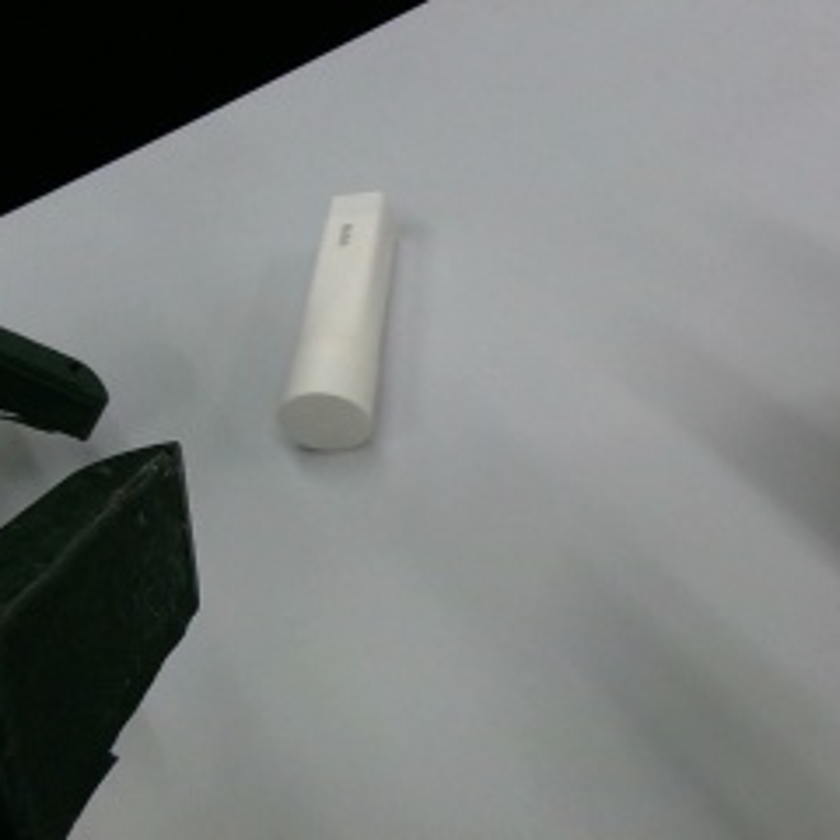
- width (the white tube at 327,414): 2 centimeters.
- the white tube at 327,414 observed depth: 20 centimeters.
